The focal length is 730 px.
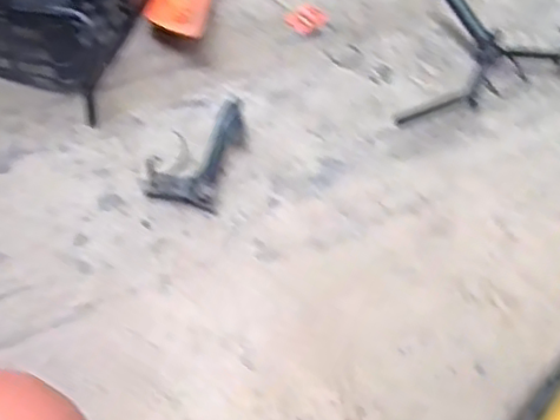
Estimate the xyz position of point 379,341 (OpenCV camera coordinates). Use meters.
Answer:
(0.135, 0.181, 1.009)

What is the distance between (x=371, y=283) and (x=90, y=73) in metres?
0.571

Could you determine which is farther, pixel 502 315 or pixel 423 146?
pixel 423 146

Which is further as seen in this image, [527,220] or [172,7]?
[172,7]

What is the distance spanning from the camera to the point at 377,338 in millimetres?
1012

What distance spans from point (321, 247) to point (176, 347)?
273 millimetres

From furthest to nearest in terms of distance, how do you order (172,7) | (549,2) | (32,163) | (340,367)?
(549,2) > (172,7) > (32,163) > (340,367)

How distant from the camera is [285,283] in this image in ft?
3.458

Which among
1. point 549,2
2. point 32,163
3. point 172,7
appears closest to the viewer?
point 32,163

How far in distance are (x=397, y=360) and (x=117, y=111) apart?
62.7 cm

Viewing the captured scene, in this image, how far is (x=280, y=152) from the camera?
3.943ft

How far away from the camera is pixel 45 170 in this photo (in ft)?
3.731

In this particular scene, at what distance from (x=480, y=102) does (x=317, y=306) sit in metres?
0.542

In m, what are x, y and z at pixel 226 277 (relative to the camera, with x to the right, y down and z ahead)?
(-0.077, 0.097, 1.040)

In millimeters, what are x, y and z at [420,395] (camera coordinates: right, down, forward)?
(182, 242, 957)

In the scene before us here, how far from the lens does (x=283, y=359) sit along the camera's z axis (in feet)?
3.238

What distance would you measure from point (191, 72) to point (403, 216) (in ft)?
1.533

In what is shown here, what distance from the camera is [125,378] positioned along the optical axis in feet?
3.029

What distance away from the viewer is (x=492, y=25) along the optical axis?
147.3 cm

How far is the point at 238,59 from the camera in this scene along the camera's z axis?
52.60 inches

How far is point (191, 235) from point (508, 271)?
18.47 inches

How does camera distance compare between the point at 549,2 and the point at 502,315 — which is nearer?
the point at 502,315

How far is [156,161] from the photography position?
1.168 m
